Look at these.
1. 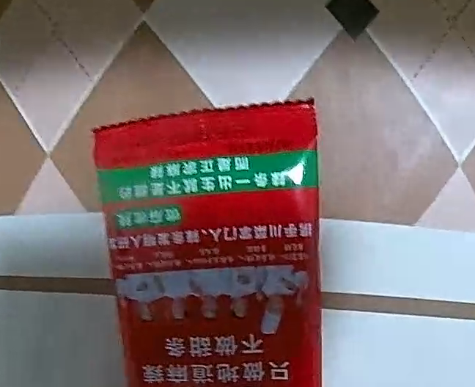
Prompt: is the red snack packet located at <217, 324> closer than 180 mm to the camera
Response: yes

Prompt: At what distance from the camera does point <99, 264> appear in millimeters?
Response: It's 140 mm away.

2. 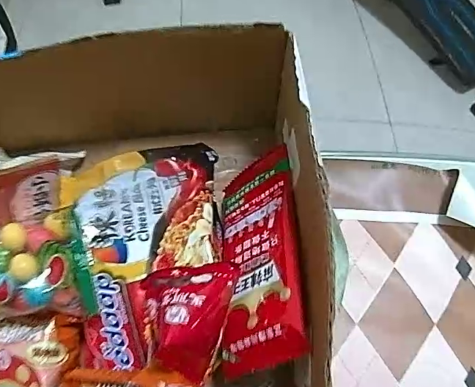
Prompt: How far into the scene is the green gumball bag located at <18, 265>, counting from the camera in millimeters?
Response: About 257 mm.

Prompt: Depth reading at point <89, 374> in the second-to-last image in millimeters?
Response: About 140 mm.

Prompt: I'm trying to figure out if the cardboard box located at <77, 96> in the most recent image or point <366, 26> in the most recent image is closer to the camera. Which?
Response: Should be the cardboard box located at <77, 96> in the most recent image.

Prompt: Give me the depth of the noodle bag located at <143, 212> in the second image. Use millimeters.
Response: Roughly 311 mm from the viewpoint.

